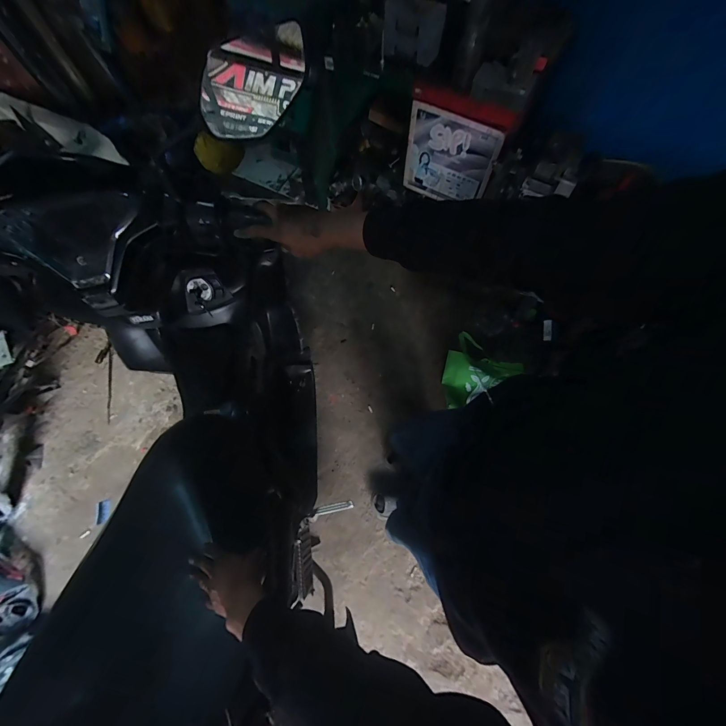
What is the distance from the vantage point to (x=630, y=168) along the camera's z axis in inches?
58.13

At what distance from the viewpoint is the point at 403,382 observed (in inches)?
57.05

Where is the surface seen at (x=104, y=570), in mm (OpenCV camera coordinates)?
(-458, 368, 568)

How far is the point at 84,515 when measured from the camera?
1317 mm

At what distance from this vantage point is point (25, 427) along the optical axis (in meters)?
1.43

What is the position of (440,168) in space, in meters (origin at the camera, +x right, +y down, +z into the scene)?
(0.346, -0.874, 1.435)

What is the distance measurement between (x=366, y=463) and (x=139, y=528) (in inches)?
33.84

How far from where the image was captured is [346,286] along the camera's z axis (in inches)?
63.28

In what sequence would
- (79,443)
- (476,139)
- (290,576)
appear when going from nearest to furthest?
(290,576)
(476,139)
(79,443)

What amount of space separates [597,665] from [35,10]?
261.5cm

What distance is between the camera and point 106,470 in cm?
137.8

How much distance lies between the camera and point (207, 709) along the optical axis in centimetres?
46.8

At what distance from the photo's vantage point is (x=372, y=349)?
1.51 metres

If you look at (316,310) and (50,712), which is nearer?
(50,712)

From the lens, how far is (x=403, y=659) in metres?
1.10

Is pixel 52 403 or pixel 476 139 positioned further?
pixel 52 403

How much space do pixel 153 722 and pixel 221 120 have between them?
104.7 centimetres

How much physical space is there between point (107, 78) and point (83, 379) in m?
1.56

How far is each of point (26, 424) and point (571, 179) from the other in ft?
7.87

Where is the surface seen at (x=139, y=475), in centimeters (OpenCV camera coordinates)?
(-48.1, 24.2, 68.8)

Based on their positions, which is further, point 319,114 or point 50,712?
point 319,114

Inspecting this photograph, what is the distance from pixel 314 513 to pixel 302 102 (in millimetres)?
1625

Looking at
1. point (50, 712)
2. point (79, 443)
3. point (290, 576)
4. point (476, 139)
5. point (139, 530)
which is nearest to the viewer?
point (50, 712)
